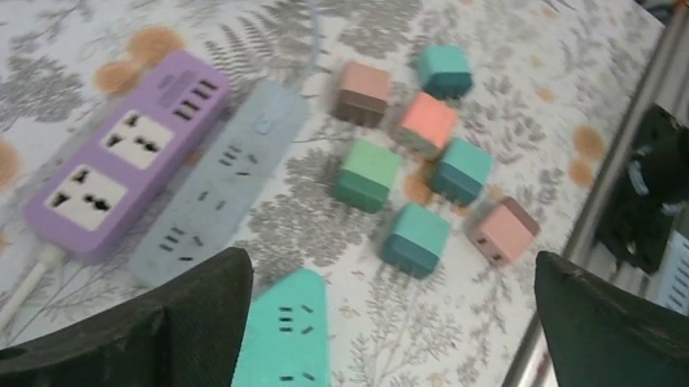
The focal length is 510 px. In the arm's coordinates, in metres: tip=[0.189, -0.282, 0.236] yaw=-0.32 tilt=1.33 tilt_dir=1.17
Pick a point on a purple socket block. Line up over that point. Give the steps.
Purple socket block: pixel (104, 187)
Where the gripper would land: (297, 354)
Gap right in the image ≈ -0.130 m
Gap up in the image ≈ 0.093 m
Image right, in the arm's axes = (cos(yaw), sin(yaw)) = (cos(-0.32), sin(-0.32)) = (0.949, -0.315)
Image up, in the arm's axes = (-sin(yaw), cos(yaw)) = (0.315, 0.949)
Move = gap right × image right + gap up × image up = -0.130 × (0.949, -0.315) + 0.093 × (0.315, 0.949) = (-0.094, 0.129) m
Goal = tip + move = (0.189, -0.282) + (-0.094, 0.129) = (0.095, -0.153) m
Distance to move = √((-0.094)² + 0.129²) = 0.160 m
Lined up before the move (within 0.02 m)? 0.160 ≥ 0.02, so no
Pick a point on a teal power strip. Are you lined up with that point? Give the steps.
Teal power strip: pixel (200, 221)
Where the gripper would land: (297, 354)
Gap right in the image ≈ -0.070 m
Gap up in the image ≈ 0.080 m
Image right, in the arm's axes = (cos(yaw), sin(yaw)) = (cos(-0.32), sin(-0.32)) = (0.949, -0.315)
Image up, in the arm's axes = (-sin(yaw), cos(yaw)) = (0.315, 0.949)
Move = gap right × image right + gap up × image up = -0.070 × (0.949, -0.315) + 0.080 × (0.315, 0.949) = (-0.041, 0.098) m
Goal = tip + move = (0.189, -0.282) + (-0.041, 0.098) = (0.148, -0.184) m
Distance to move = √((-0.041)² + 0.098²) = 0.106 m
Lined up (within 0.02 m)? 0.106 ≥ 0.02, so no
